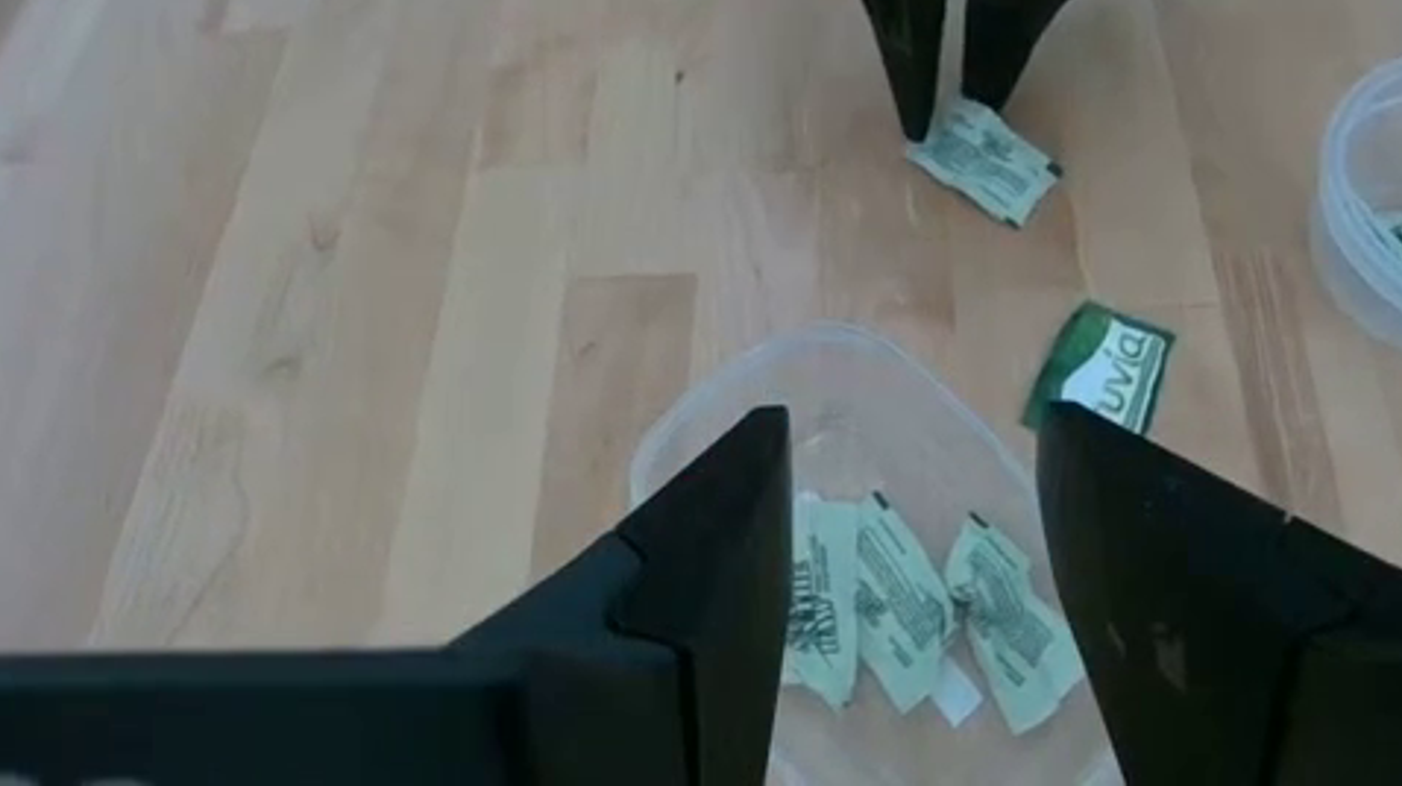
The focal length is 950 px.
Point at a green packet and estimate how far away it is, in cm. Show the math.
Pixel: (1101, 373)
Endpoints: (1044, 360), (1157, 393)
Span in pixels = sqrt((1157 - 1044)^2 + (393 - 360)^2) = 118 px
True span ≈ 3.8 cm
Distance from the camera = focal length * true span / span in pixels = 950 * 3.8 / 118 = 30.6 cm
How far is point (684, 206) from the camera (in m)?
0.36
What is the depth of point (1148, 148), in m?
0.37
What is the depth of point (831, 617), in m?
0.29
